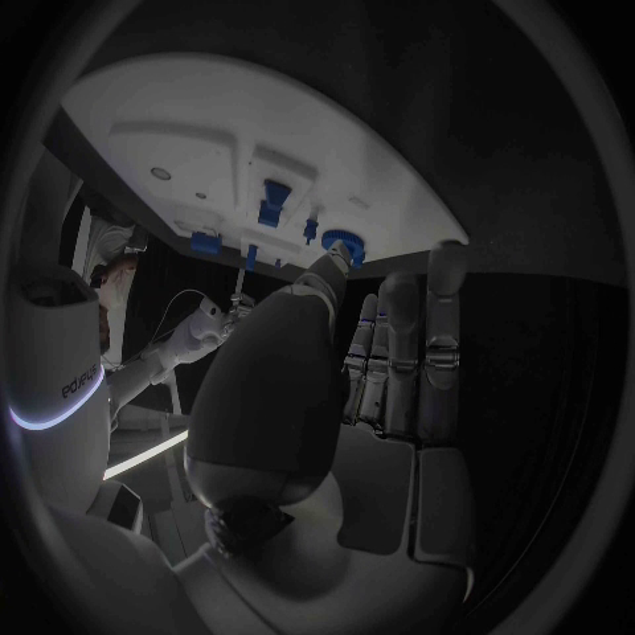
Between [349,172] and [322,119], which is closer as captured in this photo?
[322,119]

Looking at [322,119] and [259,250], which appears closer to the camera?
[322,119]

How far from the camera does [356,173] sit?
121mm

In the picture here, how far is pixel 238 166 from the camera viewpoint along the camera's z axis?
12.6 centimetres

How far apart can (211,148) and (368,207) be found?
0.143 m

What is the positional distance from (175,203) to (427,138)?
29.9 centimetres

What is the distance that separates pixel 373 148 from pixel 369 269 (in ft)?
0.890

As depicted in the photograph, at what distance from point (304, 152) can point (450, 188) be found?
118 millimetres

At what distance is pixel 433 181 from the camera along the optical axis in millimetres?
111

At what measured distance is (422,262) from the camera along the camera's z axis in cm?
24.4

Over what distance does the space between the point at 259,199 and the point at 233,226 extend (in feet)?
0.455

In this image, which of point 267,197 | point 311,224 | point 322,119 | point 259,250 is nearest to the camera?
point 322,119

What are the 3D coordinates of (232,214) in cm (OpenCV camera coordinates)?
(-12.7, -11.9, 22.3)

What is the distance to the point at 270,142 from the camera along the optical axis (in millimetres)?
102

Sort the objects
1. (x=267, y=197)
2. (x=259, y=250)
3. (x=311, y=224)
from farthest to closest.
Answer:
1. (x=259, y=250)
2. (x=311, y=224)
3. (x=267, y=197)

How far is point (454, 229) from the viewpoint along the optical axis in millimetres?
142

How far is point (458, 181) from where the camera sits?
3.88 inches

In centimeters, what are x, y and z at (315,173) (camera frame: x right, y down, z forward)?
(-0.4, -9.4, 12.8)

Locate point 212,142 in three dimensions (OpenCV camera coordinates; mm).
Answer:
(-77, -100, 90)

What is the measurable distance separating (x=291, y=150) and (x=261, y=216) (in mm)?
71

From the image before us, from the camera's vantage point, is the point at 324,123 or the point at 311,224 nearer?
the point at 324,123

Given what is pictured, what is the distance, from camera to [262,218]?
0.547ft

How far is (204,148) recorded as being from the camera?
93mm
